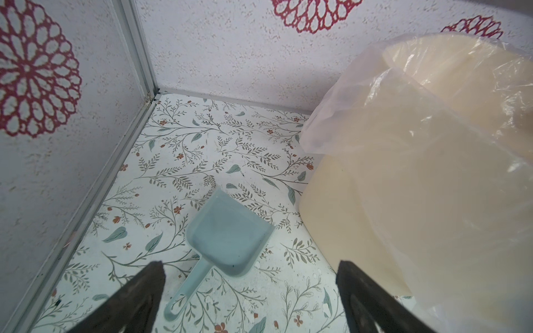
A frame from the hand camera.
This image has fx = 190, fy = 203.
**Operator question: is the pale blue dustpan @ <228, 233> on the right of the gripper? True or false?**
false

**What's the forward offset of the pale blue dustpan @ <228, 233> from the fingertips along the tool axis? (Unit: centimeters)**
17.2 centimetres

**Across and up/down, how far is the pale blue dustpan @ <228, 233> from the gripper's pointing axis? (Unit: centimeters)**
3.5 centimetres left / 14.8 centimetres down

